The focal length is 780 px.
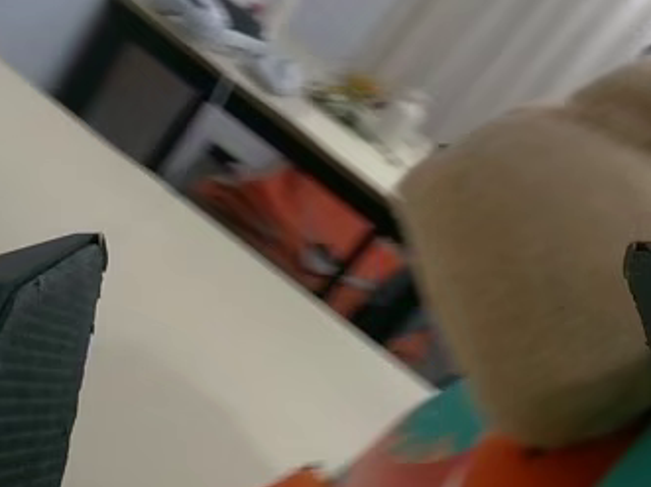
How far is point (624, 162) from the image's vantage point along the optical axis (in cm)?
17.6

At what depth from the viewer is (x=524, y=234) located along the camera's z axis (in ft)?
0.545

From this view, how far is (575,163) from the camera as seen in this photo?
173 millimetres

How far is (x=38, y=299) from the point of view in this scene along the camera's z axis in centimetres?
7.8

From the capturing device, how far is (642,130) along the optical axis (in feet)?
0.597

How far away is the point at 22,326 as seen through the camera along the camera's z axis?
0.243 feet
